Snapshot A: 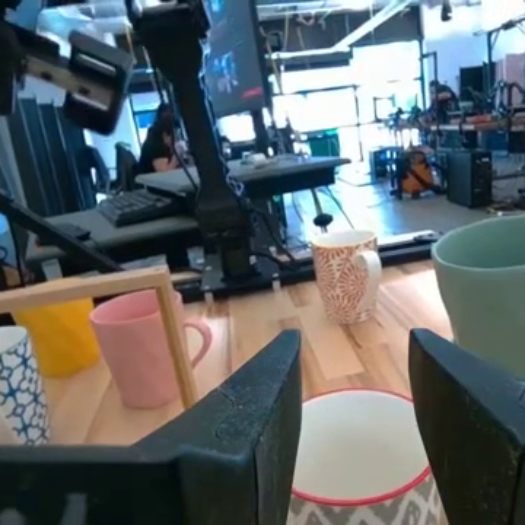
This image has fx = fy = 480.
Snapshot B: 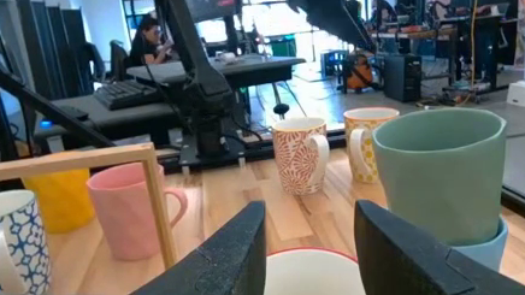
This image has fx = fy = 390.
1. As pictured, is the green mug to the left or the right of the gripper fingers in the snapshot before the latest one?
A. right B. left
A
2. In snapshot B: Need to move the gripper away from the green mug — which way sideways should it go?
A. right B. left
B
